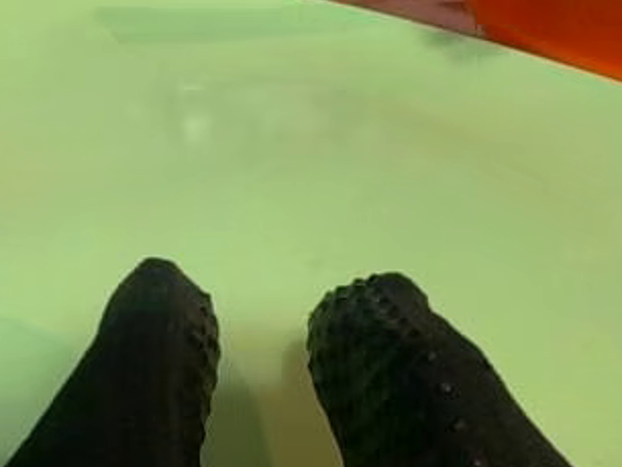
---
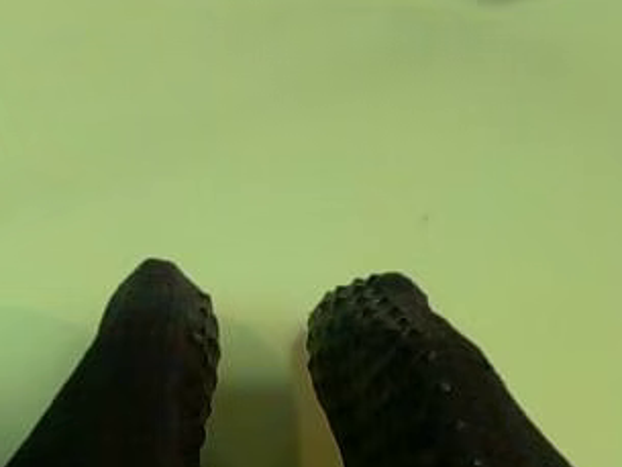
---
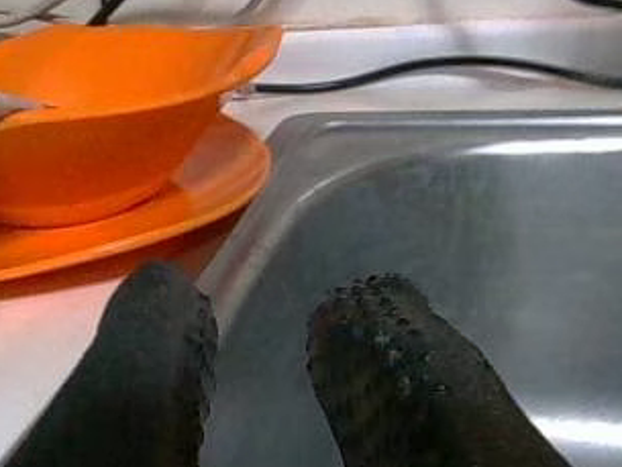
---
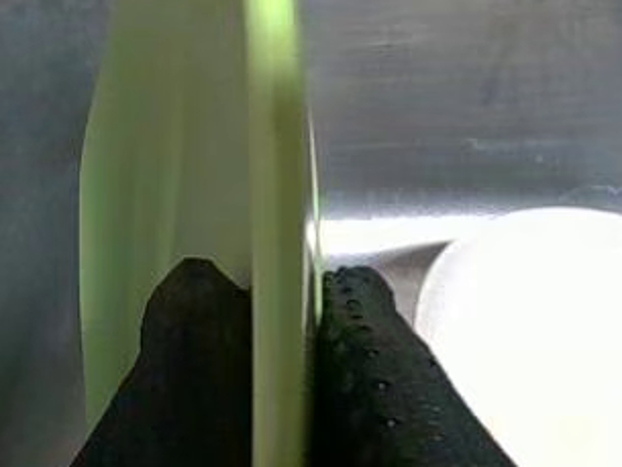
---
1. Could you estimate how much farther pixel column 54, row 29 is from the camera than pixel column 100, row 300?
0.113m
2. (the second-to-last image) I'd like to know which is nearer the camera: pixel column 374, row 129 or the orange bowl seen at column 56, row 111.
The orange bowl seen at column 56, row 111
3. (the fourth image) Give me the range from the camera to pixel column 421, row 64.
0.372m
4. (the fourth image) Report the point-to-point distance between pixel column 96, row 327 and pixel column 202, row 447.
0.139m
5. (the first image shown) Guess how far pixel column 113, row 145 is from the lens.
0.180m
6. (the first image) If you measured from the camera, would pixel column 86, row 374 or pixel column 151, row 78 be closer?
Pixel column 86, row 374
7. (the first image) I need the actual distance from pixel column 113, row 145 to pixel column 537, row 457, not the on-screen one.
0.133m
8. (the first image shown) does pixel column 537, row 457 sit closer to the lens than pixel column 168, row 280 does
Yep
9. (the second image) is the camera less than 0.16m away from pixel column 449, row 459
Yep
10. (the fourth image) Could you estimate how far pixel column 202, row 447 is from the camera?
0.063m
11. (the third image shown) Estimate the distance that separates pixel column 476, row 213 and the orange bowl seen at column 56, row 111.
0.227m
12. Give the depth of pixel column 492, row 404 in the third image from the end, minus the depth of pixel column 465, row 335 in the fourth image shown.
-0.273m
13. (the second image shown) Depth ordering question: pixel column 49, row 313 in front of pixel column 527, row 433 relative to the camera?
Nope
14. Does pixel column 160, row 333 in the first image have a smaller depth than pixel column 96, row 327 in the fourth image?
Yep
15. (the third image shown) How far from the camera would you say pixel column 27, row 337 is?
0.253m
